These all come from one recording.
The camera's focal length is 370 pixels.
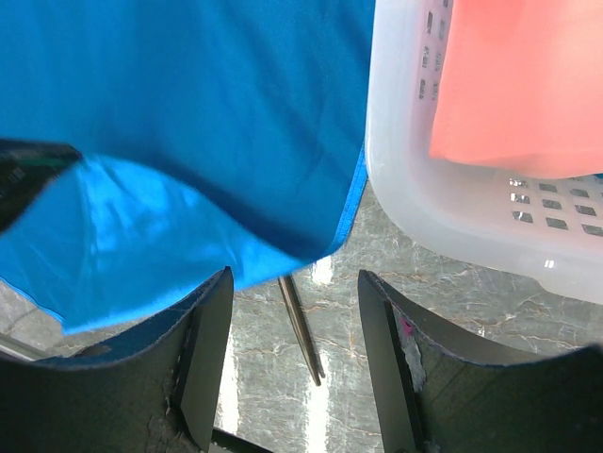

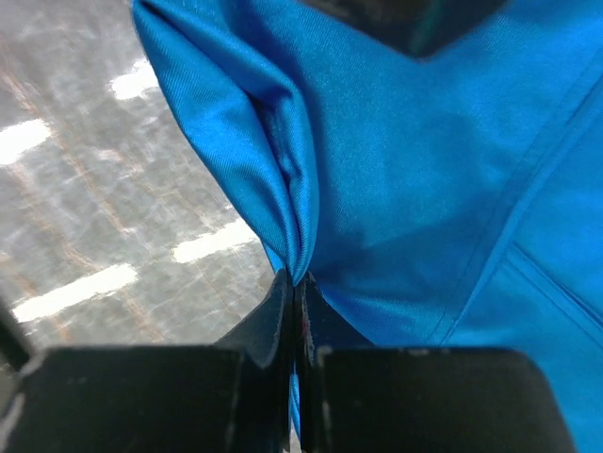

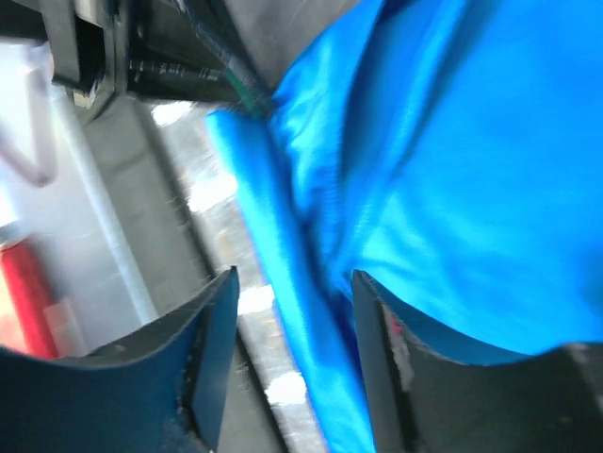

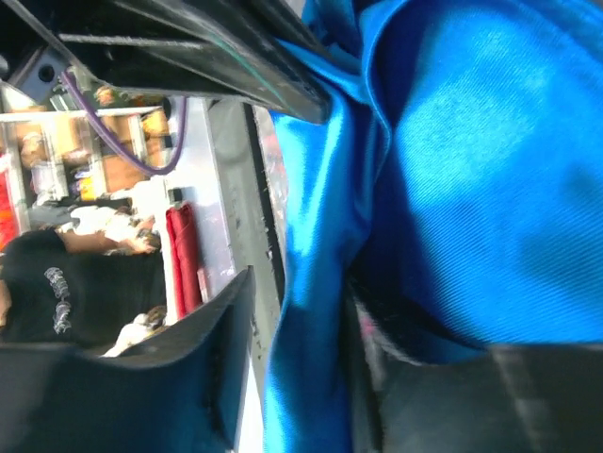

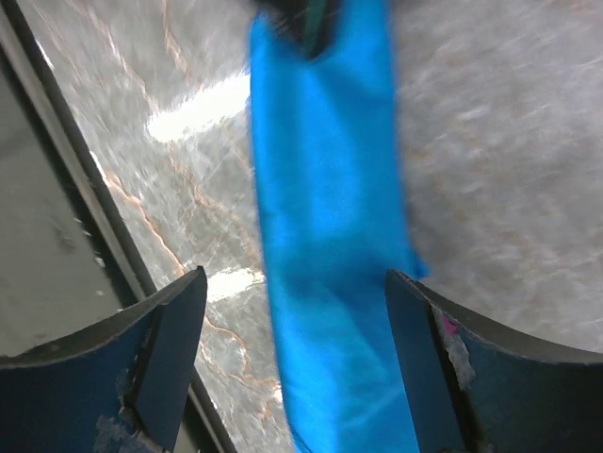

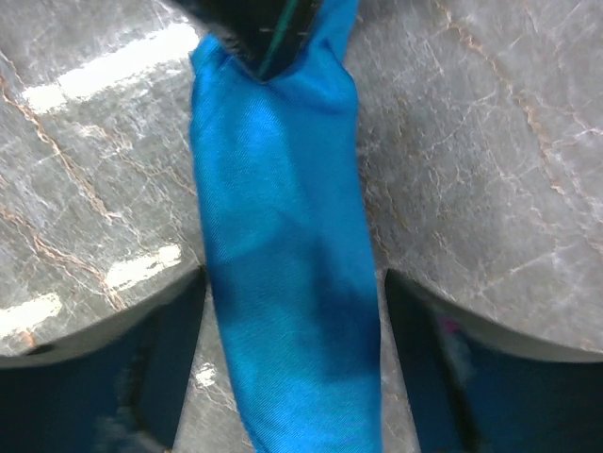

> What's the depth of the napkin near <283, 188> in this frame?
11.6 centimetres
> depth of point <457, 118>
14.4 centimetres
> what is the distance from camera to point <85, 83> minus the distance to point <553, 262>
-4.0 centimetres
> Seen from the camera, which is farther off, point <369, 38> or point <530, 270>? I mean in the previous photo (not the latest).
point <530, 270>
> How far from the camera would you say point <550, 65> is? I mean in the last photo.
14.1 centimetres
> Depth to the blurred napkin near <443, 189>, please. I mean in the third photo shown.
17.9 centimetres
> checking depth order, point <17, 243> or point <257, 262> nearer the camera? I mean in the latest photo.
point <257, 262>
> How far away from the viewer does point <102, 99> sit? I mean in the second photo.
13.7 centimetres
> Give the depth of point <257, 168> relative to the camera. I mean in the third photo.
22.7 centimetres
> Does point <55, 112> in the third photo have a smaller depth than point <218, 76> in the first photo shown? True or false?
false
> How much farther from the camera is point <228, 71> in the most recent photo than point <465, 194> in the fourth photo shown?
2.1 centimetres
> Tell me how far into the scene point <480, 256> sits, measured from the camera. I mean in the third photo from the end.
8.7 centimetres
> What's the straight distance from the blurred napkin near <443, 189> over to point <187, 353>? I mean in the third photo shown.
14.4 centimetres
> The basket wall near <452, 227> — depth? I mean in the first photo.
12.3 centimetres
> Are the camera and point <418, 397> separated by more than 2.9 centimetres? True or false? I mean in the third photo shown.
true
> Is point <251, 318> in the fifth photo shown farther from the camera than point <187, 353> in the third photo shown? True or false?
true
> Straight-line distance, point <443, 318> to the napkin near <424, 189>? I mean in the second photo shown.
5.5 centimetres
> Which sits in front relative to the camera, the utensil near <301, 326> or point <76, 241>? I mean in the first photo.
the utensil near <301, 326>
